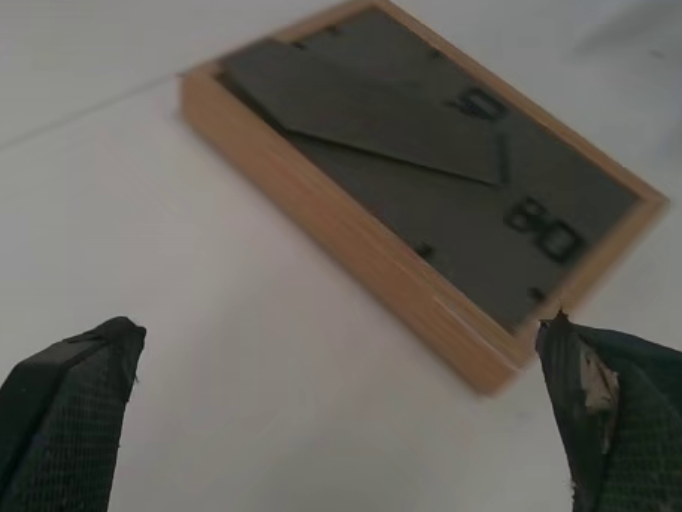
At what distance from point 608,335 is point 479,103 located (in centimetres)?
18.1

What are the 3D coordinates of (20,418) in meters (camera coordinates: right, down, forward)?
(-0.037, 0.019, 0.063)

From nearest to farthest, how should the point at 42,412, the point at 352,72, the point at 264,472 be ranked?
1. the point at 42,412
2. the point at 264,472
3. the point at 352,72

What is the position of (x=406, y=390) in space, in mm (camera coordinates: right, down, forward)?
(22, 45, 197)

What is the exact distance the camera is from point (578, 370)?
9.0 cm

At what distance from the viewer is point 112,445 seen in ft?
0.287

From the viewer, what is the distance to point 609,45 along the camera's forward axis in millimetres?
347

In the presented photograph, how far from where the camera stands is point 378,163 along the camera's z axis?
0.724ft

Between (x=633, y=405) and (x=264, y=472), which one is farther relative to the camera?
(x=264, y=472)

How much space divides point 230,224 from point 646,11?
1.007 ft

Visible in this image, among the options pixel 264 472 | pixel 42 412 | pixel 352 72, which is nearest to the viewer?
pixel 42 412

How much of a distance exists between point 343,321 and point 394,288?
0.021m

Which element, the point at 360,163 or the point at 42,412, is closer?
the point at 42,412

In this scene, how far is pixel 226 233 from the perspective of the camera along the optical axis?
218mm

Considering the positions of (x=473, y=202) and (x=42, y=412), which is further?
(x=473, y=202)

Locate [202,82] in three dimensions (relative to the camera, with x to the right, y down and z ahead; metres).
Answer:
(-0.053, -0.065, 0.222)

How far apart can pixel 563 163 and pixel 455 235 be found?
6.7 centimetres

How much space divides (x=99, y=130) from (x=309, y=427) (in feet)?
0.480

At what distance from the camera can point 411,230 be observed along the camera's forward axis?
0.207 meters

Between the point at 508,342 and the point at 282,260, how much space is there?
3.26 inches

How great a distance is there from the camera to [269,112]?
0.719 feet

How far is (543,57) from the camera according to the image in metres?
0.327

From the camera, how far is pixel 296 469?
0.167 metres
